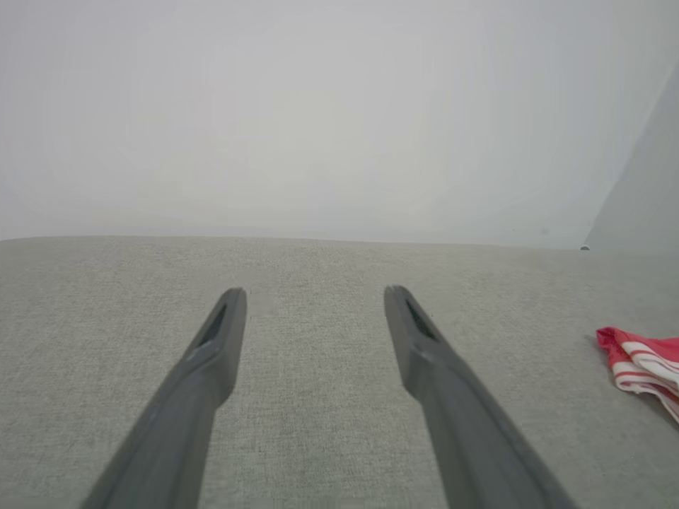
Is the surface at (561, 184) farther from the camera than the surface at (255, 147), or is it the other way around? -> surface at (561, 184)
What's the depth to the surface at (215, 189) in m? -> 0.525
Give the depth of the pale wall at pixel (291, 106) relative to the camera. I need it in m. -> 0.487
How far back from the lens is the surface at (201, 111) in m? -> 0.464
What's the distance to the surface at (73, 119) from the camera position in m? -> 0.433
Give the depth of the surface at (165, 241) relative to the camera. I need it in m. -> 0.378
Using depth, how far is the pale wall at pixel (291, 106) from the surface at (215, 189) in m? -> 0.171
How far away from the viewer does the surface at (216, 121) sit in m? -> 0.476
